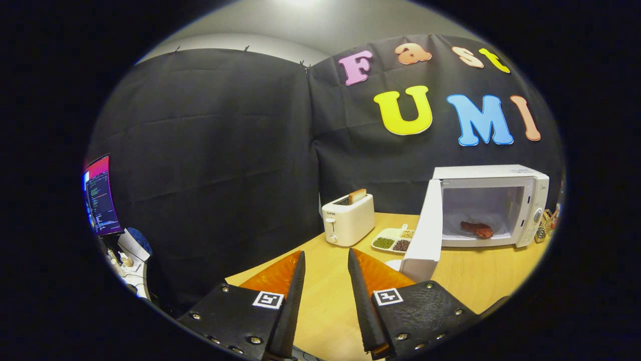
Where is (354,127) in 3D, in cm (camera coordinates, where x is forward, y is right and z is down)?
(87.3, 16.8, -39.1)

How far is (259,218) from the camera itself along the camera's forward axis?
759mm

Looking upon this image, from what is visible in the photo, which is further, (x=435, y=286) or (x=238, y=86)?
(x=238, y=86)

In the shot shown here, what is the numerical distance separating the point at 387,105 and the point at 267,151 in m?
0.702

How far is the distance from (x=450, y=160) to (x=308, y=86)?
105.6 centimetres

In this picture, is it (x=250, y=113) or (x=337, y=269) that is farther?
(x=250, y=113)

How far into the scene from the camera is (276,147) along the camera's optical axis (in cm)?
82.0

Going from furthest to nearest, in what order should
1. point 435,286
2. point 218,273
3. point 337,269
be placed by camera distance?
point 218,273, point 337,269, point 435,286

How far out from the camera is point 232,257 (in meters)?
0.640

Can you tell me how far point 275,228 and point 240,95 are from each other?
0.844m

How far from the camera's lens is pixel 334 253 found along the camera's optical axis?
504 mm

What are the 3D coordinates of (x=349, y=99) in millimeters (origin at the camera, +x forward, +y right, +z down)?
(859, 148, -616)

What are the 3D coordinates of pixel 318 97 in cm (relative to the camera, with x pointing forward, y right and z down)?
(95.5, -4.9, -69.4)

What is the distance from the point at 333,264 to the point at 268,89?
1.027 meters

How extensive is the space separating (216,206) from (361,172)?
0.768 metres

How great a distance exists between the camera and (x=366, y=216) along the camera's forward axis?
575 millimetres

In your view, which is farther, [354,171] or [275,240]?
[354,171]

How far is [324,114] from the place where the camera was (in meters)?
0.950

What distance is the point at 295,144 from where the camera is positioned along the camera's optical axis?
903 millimetres

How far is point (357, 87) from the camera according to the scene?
813mm

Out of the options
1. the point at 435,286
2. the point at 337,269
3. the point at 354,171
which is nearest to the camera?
the point at 435,286

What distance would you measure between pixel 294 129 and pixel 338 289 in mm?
904

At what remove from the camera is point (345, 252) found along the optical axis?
1.620 ft
